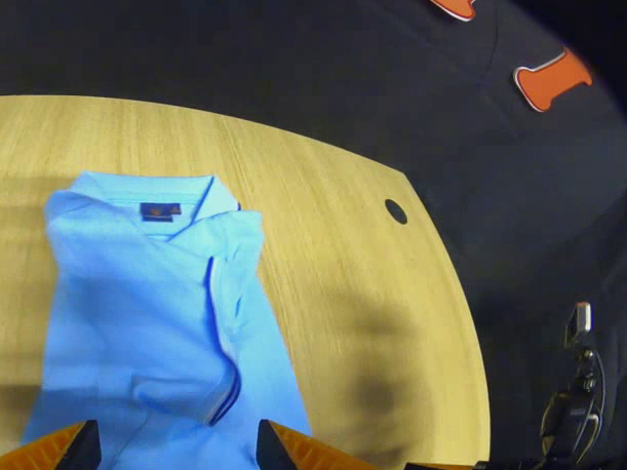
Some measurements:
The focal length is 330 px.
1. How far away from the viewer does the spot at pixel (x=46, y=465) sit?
Along the camera's viewing axis, the spot at pixel (x=46, y=465) is 5.7 cm out.
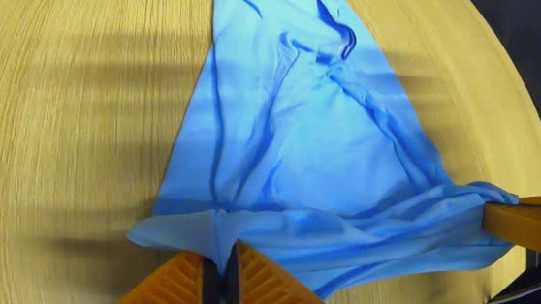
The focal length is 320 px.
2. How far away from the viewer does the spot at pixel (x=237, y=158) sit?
Along the camera's viewing axis, the spot at pixel (x=237, y=158) is 23.8 cm out.
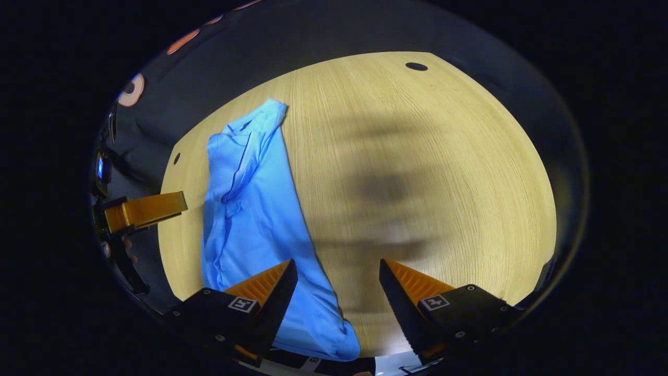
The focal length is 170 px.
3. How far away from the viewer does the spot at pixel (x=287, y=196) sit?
Along the camera's viewing axis, the spot at pixel (x=287, y=196) is 21.3 cm out.
